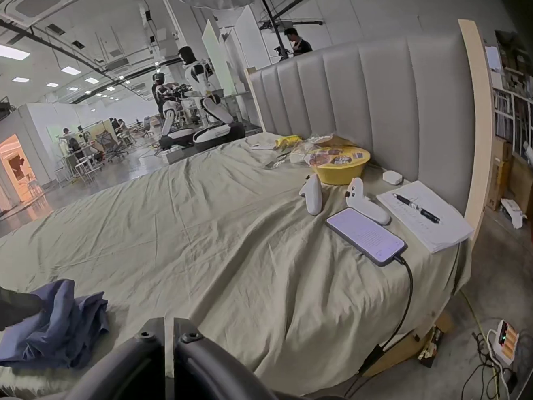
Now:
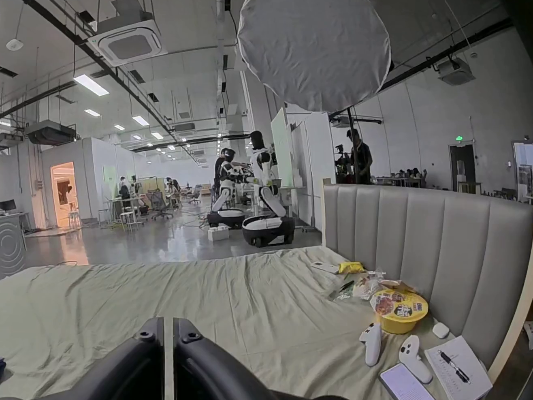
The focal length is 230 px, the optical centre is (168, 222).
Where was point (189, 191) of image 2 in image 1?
[139, 126]
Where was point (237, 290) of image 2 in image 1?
[177, 184]
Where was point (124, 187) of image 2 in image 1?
[72, 140]
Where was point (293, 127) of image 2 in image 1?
[224, 37]
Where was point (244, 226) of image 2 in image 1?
[195, 141]
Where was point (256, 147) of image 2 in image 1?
[188, 62]
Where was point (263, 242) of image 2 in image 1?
hidden
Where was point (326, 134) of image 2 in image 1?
[256, 35]
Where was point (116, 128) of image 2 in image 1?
[49, 86]
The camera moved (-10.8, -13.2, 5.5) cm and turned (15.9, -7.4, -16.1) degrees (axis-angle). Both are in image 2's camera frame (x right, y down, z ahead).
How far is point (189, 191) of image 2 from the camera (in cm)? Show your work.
Same point in image 1: (139, 126)
Lens distortion: too large to triangulate
Estimated depth ≈ 727.9 cm
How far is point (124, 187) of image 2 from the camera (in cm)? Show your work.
Same point in image 1: (72, 140)
Lens distortion: too large to triangulate
Estimated depth ≈ 663.3 cm
